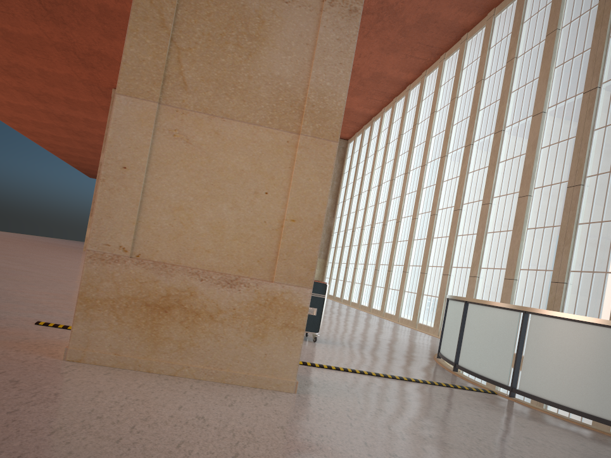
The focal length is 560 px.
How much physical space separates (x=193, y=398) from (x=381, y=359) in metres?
7.24

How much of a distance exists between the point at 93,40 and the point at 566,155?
129 ft

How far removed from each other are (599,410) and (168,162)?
767 cm

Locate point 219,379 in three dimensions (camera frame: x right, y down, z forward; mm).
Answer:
(-1155, 2025, 7412)

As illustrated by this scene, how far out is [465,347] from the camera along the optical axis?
12527 mm

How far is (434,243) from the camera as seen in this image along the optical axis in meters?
32.5

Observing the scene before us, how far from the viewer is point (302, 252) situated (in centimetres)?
771

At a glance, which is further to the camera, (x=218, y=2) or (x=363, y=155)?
(x=363, y=155)

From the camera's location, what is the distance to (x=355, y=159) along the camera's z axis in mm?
58402

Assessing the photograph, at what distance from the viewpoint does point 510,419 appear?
27.6 ft

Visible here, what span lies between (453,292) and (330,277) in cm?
3047

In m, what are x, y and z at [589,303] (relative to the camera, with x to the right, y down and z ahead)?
(9.29, 2.43, 18.13)

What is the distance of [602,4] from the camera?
20.8 metres

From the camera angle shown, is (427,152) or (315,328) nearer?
(315,328)

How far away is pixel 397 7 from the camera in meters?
32.3

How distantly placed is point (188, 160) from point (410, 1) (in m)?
27.4

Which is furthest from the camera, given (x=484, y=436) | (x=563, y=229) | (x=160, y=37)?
(x=563, y=229)

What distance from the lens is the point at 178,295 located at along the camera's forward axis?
7419 mm

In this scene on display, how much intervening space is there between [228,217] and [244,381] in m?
2.23

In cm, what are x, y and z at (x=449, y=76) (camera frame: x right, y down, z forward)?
(900, -946, 3552)

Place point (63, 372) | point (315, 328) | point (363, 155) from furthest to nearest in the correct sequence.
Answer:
point (363, 155)
point (315, 328)
point (63, 372)

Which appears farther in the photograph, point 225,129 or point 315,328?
point 315,328

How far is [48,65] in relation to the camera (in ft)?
183
